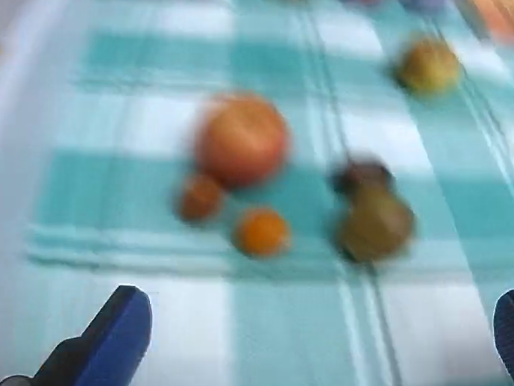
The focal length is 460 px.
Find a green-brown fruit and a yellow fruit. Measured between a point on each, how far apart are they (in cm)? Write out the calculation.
Green-brown fruit: pixel (374, 227), depth: about 28.0 cm
Yellow fruit: pixel (428, 66), depth: about 42.6 cm
Difference in the image plane: about 15.0 cm
Depth difference = 42.6 - 28.0 = 14.6 cm
Straight-line distance = sqrt(difference in the image plane^2 + depth difference^2) = sqrt(15.0^2 + 14.6^2) = 20.9 cm
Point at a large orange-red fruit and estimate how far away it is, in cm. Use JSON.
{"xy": [243, 137], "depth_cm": 29.0}
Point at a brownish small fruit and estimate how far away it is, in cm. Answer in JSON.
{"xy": [201, 196], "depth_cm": 28.2}
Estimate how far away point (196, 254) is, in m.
0.274
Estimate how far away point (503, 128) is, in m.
0.449
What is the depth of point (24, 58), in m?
0.218
